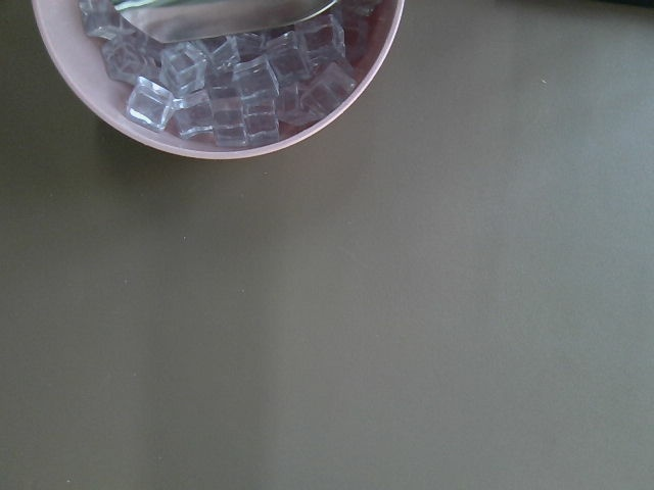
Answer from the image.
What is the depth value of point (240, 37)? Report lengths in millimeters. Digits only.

280

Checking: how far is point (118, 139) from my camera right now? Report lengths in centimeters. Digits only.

34.7

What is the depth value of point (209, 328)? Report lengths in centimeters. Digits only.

35.1

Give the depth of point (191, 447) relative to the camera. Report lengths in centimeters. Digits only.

35.3

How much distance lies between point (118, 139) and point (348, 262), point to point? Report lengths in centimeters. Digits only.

19.3

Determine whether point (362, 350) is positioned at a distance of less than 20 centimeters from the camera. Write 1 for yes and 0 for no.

0

